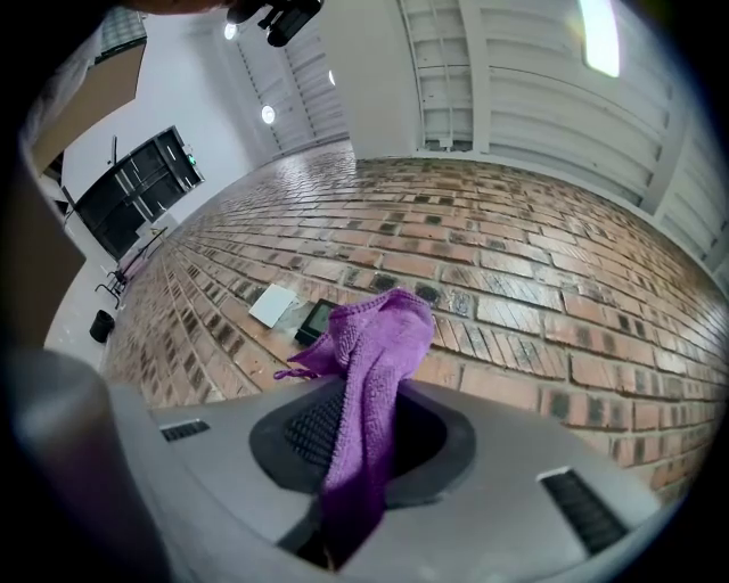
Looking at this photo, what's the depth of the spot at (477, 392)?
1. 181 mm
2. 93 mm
1.
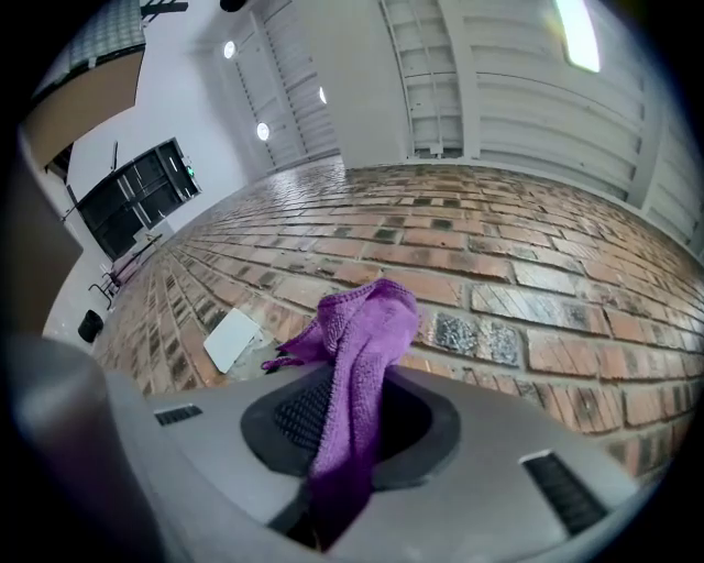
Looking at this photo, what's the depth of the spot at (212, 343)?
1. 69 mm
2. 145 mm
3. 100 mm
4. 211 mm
4.
